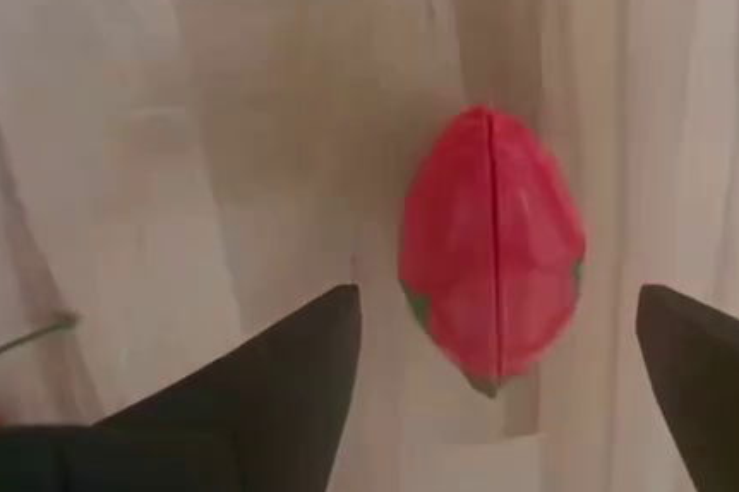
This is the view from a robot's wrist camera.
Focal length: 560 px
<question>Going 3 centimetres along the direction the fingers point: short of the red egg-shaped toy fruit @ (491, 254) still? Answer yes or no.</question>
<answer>no</answer>
